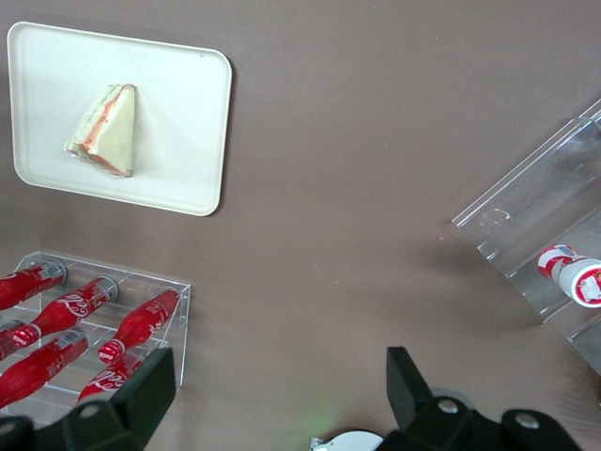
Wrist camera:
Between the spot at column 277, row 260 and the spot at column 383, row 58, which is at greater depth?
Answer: the spot at column 277, row 260
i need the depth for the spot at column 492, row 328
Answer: around 625mm
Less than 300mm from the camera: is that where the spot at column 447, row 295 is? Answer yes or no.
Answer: no
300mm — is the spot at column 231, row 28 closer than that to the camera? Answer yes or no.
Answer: no
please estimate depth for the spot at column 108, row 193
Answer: around 627mm
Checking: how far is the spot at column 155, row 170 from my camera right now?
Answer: around 610mm
